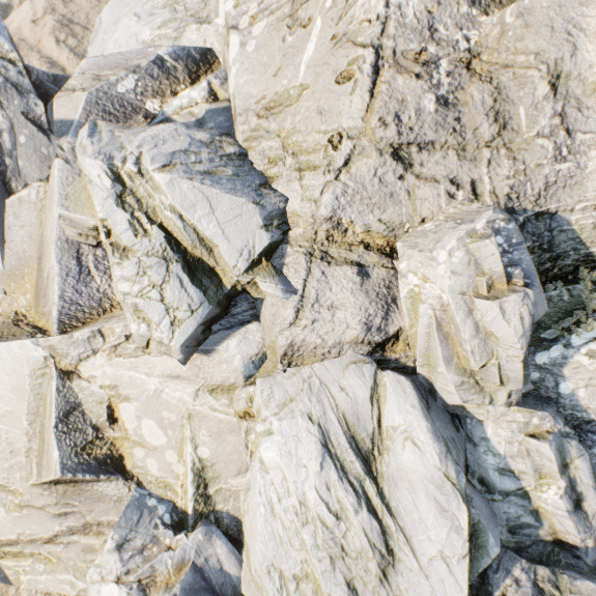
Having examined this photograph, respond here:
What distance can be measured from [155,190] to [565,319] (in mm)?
9855

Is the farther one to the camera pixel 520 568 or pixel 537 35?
pixel 537 35

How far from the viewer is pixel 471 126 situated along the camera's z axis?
7700mm

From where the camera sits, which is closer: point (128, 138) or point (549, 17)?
point (549, 17)

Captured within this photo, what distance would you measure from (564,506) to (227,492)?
296 inches

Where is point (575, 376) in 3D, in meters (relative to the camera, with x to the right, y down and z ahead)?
(6.05, 1.73, 7.44)

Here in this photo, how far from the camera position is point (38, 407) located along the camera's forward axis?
893cm

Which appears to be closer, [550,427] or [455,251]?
[455,251]

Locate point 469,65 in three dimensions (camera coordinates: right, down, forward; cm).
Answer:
(379, -516, 768)

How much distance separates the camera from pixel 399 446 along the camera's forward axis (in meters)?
7.17

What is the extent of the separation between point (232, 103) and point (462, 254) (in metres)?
7.26

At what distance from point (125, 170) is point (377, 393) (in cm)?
785

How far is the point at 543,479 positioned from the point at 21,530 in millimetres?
13507

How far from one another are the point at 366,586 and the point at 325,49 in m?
11.9

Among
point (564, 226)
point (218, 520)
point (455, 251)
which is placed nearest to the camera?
point (455, 251)

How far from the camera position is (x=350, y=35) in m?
7.88

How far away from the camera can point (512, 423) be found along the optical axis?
720cm

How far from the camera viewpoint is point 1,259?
9552 mm

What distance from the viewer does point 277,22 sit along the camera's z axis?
876 centimetres

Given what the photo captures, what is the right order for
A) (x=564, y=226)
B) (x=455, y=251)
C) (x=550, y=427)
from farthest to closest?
(x=564, y=226), (x=550, y=427), (x=455, y=251)

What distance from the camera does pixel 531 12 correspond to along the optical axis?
726cm

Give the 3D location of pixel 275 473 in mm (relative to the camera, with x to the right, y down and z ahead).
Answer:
(-524, 3923, 7300)

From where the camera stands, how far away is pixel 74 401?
881 centimetres
